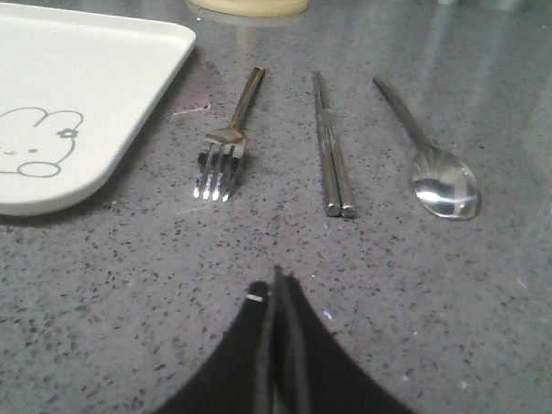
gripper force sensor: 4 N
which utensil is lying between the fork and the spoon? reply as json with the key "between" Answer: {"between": "chopsticks"}
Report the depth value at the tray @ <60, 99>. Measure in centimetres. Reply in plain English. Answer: Its depth is about 28.8 cm.
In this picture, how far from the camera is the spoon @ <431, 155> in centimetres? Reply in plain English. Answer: Depth: 26.8 cm.
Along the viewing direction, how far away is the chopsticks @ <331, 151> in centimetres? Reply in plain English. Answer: The chopsticks @ <331, 151> sits about 26.5 cm away.
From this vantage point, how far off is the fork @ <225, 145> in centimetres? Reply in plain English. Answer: Around 23.1 cm.
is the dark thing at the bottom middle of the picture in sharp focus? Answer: no, it looks blurry compared with the utensils.
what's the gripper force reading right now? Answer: 4 newtons
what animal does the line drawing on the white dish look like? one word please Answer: bunny
